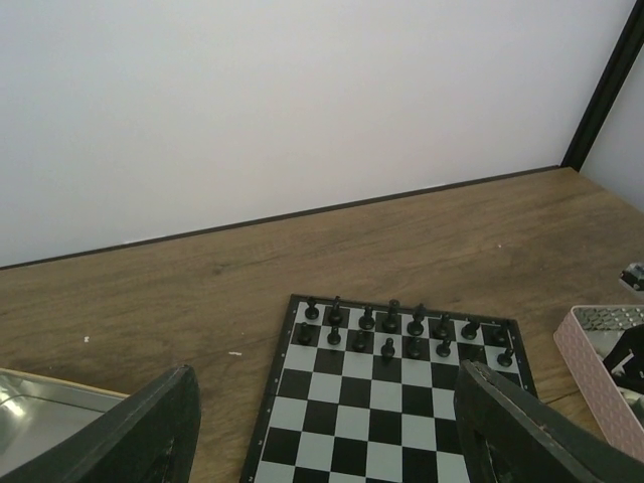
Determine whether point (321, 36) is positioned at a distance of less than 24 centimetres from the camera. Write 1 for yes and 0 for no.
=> 0
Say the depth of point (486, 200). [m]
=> About 0.709 metres from the camera.
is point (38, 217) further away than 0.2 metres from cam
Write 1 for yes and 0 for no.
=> 1
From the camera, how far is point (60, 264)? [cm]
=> About 56.8 centimetres from the camera.
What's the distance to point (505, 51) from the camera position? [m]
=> Depth: 0.641 metres.
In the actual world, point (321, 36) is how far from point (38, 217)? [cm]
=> I'd say 47.4 centimetres.
